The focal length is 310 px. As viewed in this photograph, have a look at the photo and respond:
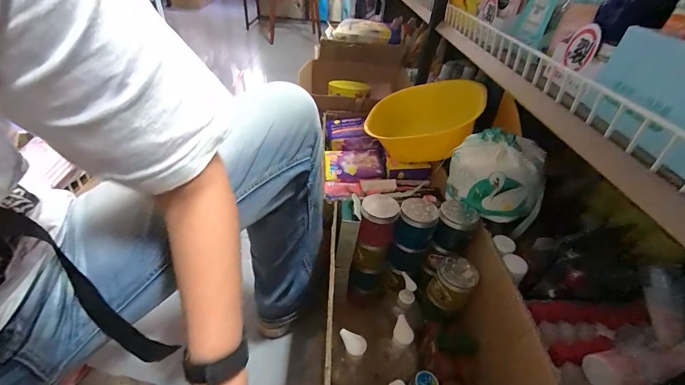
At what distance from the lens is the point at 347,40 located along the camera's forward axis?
42.64 inches

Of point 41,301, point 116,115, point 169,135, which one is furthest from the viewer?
point 41,301

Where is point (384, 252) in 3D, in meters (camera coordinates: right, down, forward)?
(0.080, 0.114, 0.576)

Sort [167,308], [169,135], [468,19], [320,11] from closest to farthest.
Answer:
[169,135], [167,308], [468,19], [320,11]

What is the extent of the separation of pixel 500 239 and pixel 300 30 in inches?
87.15

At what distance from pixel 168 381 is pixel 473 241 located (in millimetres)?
603

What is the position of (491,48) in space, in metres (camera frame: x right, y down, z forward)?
(0.294, -0.285, 0.605)

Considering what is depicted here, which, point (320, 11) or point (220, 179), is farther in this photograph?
point (320, 11)

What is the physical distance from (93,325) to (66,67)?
297 mm

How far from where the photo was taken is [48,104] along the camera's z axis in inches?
7.26

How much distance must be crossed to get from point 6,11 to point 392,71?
3.484ft

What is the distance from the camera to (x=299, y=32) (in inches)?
89.40

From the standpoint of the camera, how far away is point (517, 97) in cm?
46.9

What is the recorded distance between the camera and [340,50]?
110.1cm

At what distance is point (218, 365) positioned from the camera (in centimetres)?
29.4

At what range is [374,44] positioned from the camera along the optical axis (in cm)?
105.1

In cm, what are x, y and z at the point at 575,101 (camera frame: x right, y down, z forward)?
(29.5, -11.5, 38.8)

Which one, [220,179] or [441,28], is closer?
[220,179]

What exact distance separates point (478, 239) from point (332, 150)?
1.404ft

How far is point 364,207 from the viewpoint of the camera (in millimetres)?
542

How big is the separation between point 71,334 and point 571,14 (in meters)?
0.79

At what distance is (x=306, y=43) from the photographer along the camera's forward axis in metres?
2.26
